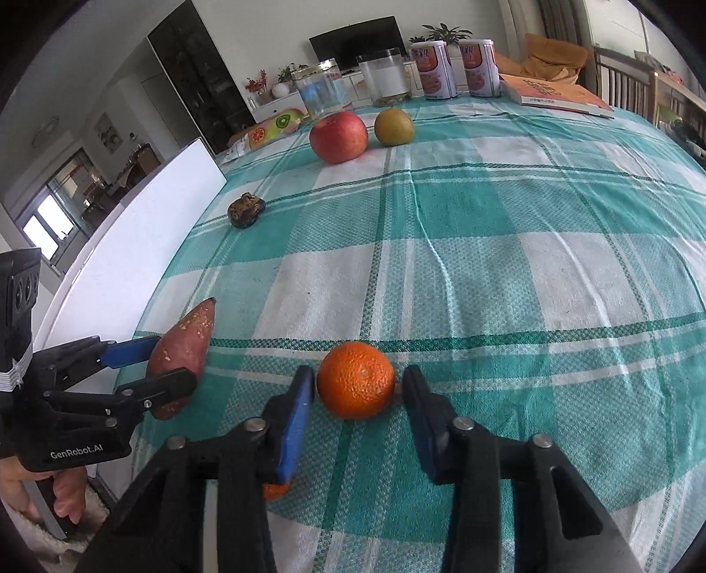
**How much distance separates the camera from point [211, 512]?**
104 mm.

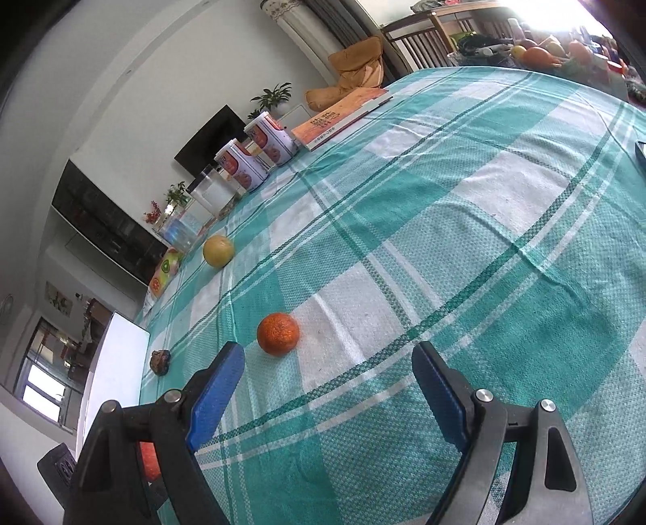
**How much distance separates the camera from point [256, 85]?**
2054 mm.

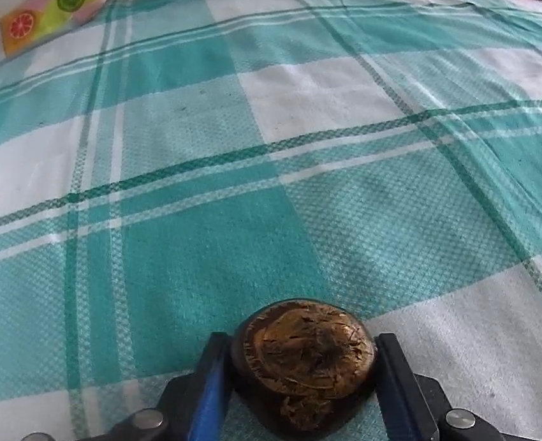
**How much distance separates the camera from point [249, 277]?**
142 mm.

